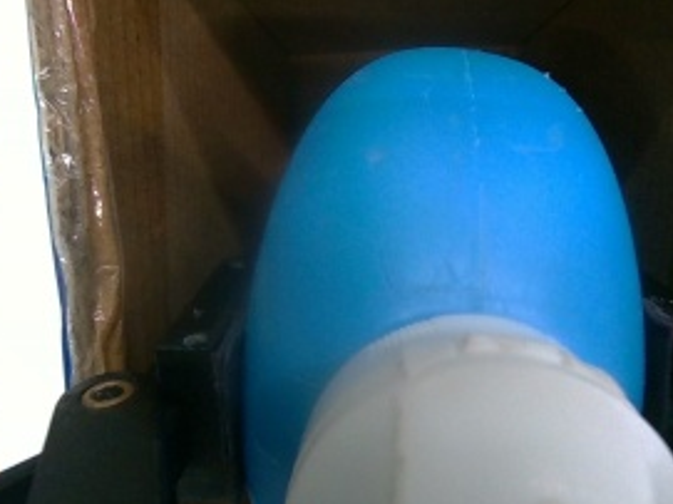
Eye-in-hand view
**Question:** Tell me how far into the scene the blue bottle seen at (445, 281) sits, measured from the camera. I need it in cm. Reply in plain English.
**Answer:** The blue bottle seen at (445, 281) sits about 6.5 centimetres away.

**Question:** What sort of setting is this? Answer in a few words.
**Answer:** Inside a brown box

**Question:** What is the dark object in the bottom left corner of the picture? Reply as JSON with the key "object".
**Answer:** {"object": "black gripper part"}

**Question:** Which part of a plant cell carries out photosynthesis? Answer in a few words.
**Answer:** The chloroplast

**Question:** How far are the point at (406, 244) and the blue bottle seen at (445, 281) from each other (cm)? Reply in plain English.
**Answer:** Around 0.7 centimetres.

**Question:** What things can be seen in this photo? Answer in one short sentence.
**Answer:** A blue bottle with a white cap, black gripper parts and the brown sides of a box are in view.

